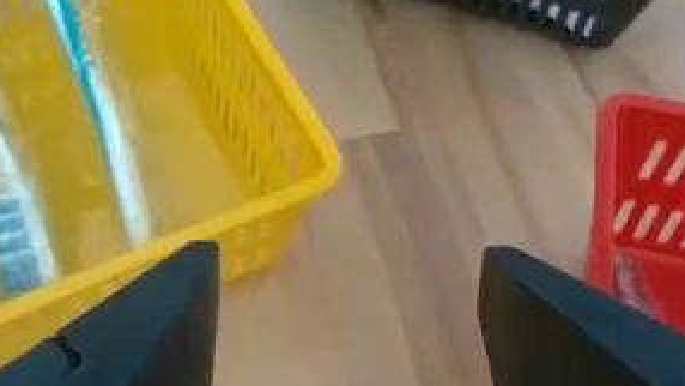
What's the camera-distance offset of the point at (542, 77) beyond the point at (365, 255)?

Something like 0.042 metres.

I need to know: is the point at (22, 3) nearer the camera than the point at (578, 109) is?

yes

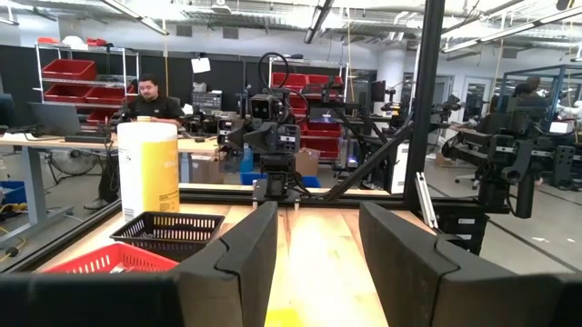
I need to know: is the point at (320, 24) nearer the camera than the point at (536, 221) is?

no

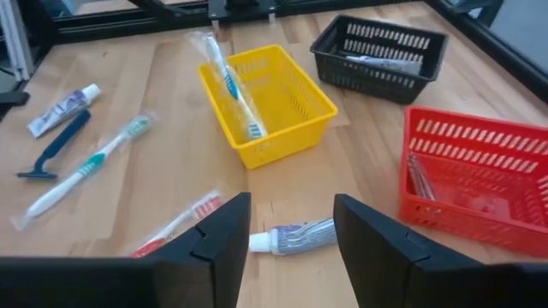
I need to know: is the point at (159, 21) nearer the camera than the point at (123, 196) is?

no

